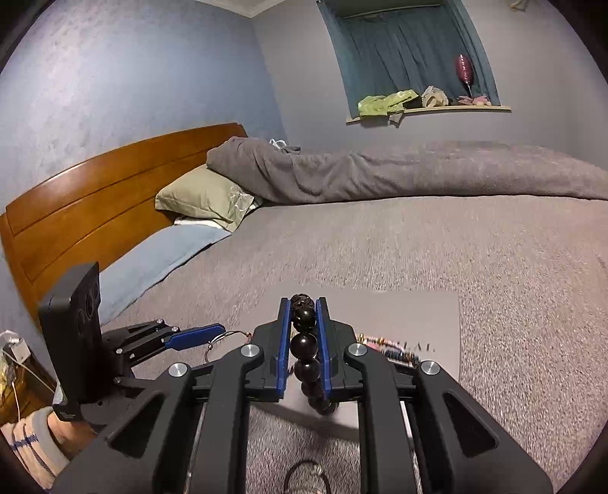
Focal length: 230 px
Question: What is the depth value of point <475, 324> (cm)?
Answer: 22.2 cm.

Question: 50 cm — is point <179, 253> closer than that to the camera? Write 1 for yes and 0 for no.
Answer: 0

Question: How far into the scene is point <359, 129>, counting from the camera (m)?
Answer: 1.935 m.

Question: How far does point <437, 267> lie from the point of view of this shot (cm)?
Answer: 35.4 cm.

